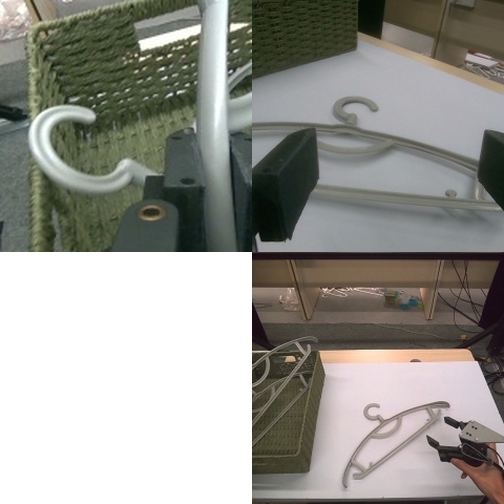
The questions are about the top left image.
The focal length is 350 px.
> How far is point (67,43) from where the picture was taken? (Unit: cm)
29.3
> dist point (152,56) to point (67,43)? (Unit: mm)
74
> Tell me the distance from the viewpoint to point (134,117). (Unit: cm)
34.4
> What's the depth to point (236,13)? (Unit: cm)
30.9
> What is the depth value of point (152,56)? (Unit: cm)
31.7
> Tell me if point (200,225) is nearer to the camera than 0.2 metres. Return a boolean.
True
